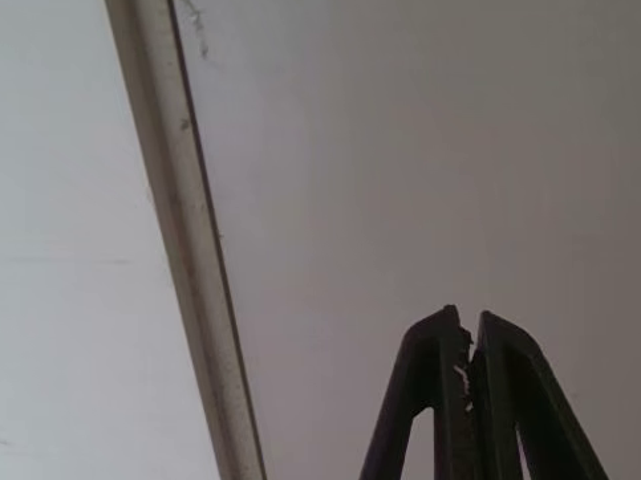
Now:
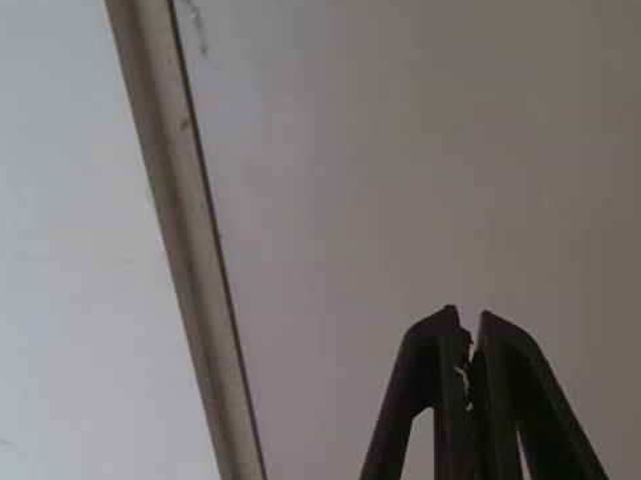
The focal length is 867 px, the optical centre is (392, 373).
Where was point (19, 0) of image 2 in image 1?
[19, 2]
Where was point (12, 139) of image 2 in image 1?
[12, 140]
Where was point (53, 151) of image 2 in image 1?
[53, 152]
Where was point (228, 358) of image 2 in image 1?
[228, 359]
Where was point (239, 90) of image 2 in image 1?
[239, 91]
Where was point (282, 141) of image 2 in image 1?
[281, 142]
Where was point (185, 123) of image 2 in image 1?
[184, 124]
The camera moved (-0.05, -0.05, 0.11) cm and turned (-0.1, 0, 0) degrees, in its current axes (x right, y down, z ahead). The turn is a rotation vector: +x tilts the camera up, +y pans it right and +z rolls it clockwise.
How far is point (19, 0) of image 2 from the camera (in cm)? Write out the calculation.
Match in image 1: (19, 2)
Lens distortion: small
Without the rotation = (19, 2) rotated by (0.1, 0, 0) degrees = (19, 0)
Shift in x = 19 - 19 = 0 px, too small to triangulate
Depth ≈ 54.4 cm
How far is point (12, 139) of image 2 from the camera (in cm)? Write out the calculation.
Match in image 1: (12, 140)
Lens distortion: small
Without the rotation = (12, 140) rotated by (0.1, 0, 0) degrees = (12, 138)
Shift in y = 138 - 139 = -1 px, too small to triangulate
Depth ≈ 60.7 cm
